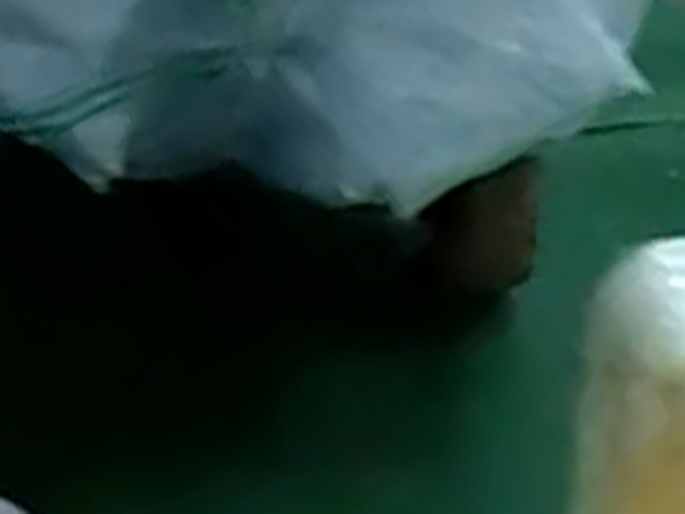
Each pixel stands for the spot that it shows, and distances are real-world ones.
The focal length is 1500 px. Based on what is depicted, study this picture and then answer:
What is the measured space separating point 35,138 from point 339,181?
0.564ft

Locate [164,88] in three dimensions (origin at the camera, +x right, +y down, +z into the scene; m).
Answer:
(-0.095, -0.090, 0.794)

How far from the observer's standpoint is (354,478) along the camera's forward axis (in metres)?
1.06

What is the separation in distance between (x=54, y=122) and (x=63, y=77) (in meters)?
0.03

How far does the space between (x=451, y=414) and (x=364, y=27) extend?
35.0 cm

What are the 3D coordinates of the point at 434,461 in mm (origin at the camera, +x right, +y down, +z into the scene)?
(65, 145, 1069)

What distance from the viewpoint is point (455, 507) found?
108.1 cm

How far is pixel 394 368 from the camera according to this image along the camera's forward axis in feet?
3.40

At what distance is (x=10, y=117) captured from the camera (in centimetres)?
82.0

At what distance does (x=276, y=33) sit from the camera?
0.75 meters

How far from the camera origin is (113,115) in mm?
797

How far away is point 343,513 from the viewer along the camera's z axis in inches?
42.10

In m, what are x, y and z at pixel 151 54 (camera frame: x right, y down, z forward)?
(-0.100, -0.105, 0.775)

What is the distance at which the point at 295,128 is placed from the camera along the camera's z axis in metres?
0.80

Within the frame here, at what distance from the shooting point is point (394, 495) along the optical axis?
1.07m
